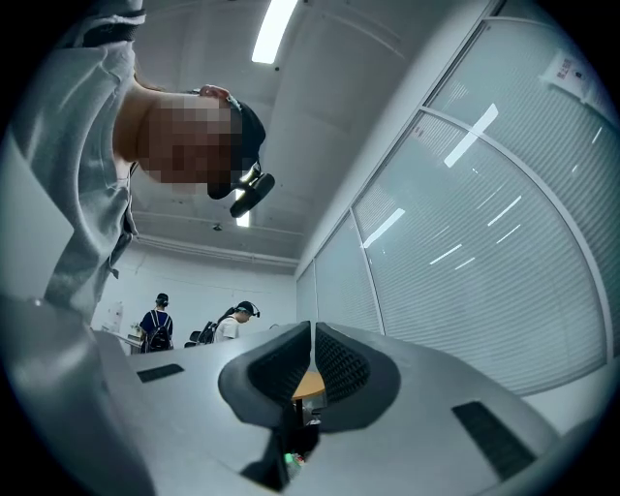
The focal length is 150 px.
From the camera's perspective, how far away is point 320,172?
2.628 metres

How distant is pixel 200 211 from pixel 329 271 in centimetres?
362.5

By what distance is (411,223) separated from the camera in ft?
2.901

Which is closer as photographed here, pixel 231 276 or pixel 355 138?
pixel 355 138

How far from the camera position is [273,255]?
413.4cm

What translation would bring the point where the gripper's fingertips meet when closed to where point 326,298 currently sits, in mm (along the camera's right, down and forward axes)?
(206, 608, 1758)

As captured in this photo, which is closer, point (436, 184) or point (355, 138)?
point (436, 184)

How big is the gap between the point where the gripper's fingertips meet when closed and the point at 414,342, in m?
0.976

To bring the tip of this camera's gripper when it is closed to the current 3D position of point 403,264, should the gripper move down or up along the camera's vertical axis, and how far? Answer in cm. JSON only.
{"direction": "down", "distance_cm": 5.7}

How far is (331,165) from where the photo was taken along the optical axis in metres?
2.459

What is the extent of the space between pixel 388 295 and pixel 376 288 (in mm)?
142

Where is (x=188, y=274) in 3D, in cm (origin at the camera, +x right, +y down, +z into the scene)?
(-295.6, 62.3, 288.1)

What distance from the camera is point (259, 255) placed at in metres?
3.153

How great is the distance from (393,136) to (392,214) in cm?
81.4

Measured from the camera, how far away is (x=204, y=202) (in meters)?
3.028

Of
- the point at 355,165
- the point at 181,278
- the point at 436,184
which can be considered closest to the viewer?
the point at 436,184

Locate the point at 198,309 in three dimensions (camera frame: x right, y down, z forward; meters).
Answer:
(-2.500, 1.340, 2.615)

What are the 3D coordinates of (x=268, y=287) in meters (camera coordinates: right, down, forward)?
(-1.025, 0.922, 3.363)

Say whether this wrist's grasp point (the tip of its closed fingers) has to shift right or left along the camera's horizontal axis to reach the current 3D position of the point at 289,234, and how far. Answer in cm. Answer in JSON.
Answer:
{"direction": "left", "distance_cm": 57.2}

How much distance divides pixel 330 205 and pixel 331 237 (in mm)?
545

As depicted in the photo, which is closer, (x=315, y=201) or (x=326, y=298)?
(x=326, y=298)

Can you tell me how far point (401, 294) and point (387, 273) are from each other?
0.197 meters

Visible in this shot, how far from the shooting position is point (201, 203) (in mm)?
3035

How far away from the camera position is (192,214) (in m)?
3.256

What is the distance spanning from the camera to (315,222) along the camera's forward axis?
280.6 centimetres

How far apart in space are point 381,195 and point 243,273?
331.2 cm

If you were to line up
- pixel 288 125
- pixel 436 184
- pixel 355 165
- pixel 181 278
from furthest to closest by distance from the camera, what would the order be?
pixel 181 278 → pixel 288 125 → pixel 355 165 → pixel 436 184
